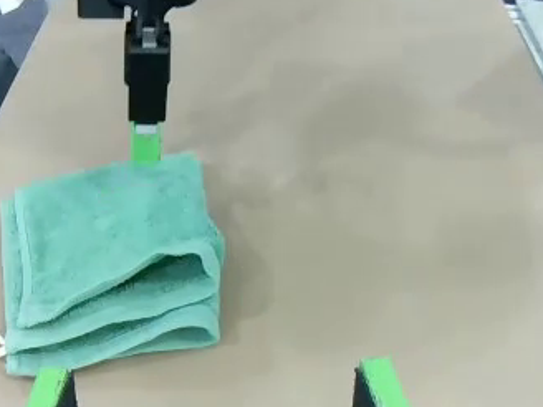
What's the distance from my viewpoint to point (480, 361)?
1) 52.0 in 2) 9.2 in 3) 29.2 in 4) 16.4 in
4)
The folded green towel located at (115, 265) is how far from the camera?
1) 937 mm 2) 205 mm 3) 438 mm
3)
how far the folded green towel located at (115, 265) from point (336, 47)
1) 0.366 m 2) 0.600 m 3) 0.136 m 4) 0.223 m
1)
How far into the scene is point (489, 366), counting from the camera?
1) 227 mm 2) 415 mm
2)
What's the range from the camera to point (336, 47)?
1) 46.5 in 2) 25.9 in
2)
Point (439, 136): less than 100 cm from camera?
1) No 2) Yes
2)
